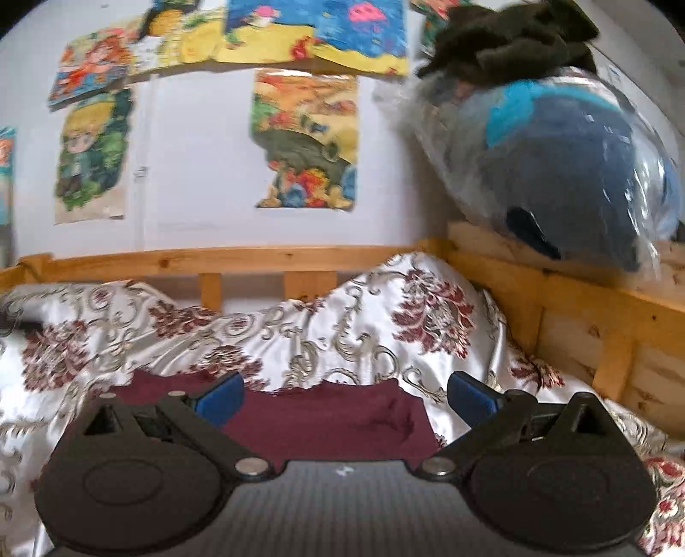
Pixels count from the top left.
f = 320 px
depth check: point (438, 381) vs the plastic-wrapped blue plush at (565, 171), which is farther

point (438, 381)

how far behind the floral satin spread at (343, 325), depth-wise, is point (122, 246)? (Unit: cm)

about 9.8 cm

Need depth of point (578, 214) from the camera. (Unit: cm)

about 27.5 cm

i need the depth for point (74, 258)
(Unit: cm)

about 56.7 cm

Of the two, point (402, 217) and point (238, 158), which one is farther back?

point (402, 217)

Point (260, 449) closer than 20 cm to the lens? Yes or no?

no

